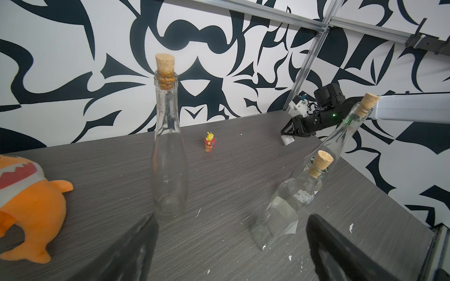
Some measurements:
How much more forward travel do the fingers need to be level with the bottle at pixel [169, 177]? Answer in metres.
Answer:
0.16 m
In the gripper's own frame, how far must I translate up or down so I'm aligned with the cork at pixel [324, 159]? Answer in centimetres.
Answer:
down 4 cm
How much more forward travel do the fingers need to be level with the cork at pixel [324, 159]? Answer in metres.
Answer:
0.12 m
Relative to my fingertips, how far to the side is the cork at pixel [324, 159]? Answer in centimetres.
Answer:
right 13 cm
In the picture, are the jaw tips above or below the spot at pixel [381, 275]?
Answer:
above
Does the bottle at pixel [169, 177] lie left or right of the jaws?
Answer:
left
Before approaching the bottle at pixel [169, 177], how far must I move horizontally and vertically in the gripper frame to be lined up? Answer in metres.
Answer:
left 0.11 m / down 0.10 m
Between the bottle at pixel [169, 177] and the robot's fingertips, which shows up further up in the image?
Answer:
the bottle at pixel [169, 177]
